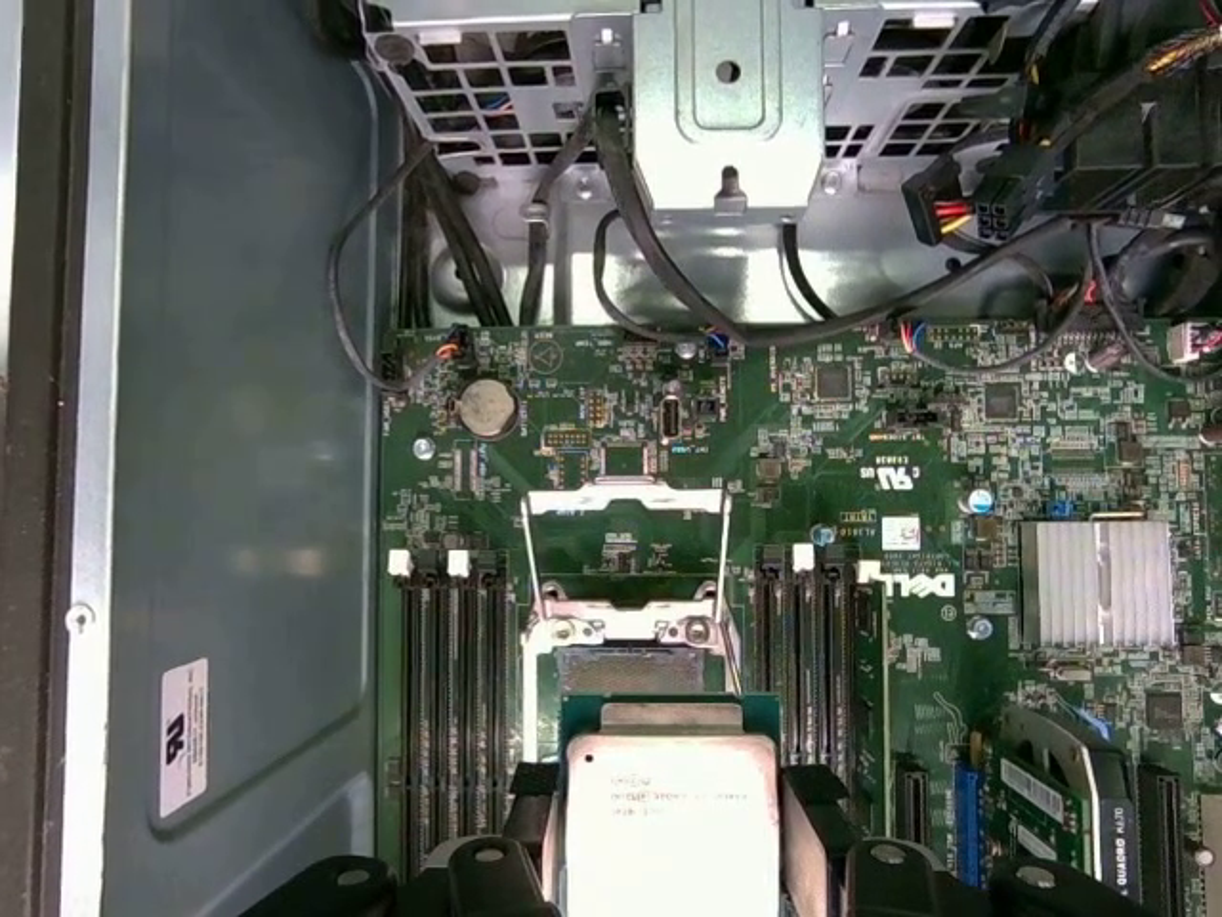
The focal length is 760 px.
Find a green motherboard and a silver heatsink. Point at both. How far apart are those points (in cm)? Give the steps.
Green motherboard: at (881, 530), depth ≈ 26.4 cm
Silver heatsink: at (1096, 577), depth ≈ 24.8 cm
Offset in the image plane ≈ 6.8 cm
Depth offset = 26.4 − 24.8 = 1.6 cm
Distance = √(offset in the image plane² + depth offset²) = √(6.8² + 1.6²) = 7.0 cm
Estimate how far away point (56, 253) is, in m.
0.127
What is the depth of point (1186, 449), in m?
0.259
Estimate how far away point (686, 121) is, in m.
0.192
